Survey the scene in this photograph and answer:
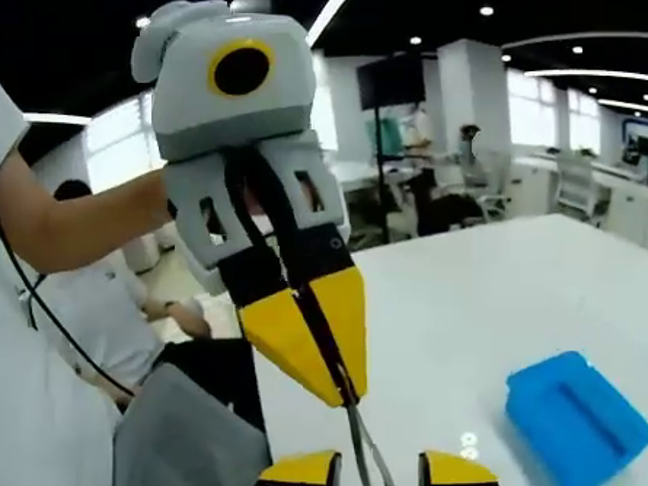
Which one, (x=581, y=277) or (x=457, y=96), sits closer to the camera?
(x=581, y=277)

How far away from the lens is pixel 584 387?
9.61 inches

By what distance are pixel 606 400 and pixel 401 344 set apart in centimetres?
31.1

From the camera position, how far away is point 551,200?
7.583 ft

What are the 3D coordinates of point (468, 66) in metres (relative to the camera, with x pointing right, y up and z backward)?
(1.705, 2.443, -3.260)

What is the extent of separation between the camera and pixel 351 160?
4532 millimetres

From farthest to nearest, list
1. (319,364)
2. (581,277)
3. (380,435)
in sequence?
(581,277) > (380,435) > (319,364)

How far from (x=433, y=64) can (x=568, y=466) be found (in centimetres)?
528.9

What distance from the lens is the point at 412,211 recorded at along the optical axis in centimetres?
244.5

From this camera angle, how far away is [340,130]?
4.38 m

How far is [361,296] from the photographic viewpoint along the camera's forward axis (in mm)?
113

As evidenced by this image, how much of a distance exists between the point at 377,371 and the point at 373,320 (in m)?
0.13

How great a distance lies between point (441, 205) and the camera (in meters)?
2.29

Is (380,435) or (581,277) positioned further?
(581,277)

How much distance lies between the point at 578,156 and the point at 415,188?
5.333 ft

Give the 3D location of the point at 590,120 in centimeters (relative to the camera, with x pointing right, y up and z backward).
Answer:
(488.7, 281.8, -400.9)

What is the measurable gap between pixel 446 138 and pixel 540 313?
4442mm

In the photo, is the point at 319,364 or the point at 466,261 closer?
the point at 319,364

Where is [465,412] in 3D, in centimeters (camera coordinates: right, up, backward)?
(16.3, -19.6, -29.4)

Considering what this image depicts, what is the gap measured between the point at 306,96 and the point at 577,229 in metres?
1.08

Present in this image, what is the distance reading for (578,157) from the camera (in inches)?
80.32

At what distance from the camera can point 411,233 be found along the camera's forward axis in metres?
2.52

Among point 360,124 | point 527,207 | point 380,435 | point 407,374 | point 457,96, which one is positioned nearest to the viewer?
point 380,435
